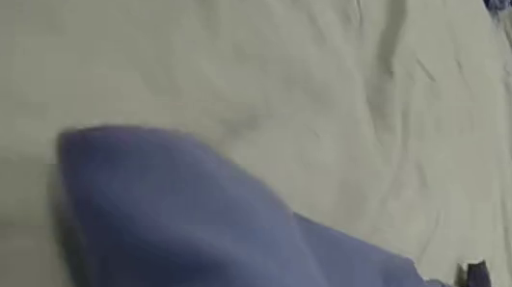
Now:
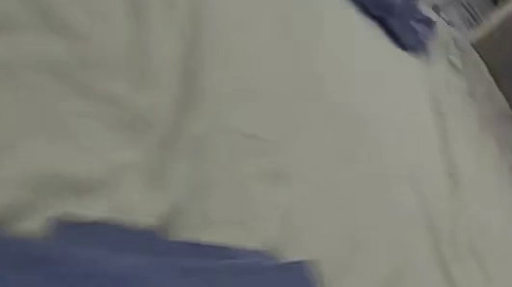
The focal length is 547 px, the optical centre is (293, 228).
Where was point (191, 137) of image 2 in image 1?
[396, 54]
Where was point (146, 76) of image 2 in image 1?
out of view
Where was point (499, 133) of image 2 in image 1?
out of view
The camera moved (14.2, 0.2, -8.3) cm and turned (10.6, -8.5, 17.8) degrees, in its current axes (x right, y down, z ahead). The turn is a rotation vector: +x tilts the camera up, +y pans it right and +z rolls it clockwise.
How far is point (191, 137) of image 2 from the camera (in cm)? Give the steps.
In image 1: (396, 54)
Lens distortion: too large to triangulate
Depth by eye ≈ 36.5 cm
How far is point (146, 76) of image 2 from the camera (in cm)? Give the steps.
In image 1: out of view, so can't triangulate
Depth by eye ≈ 36.6 cm
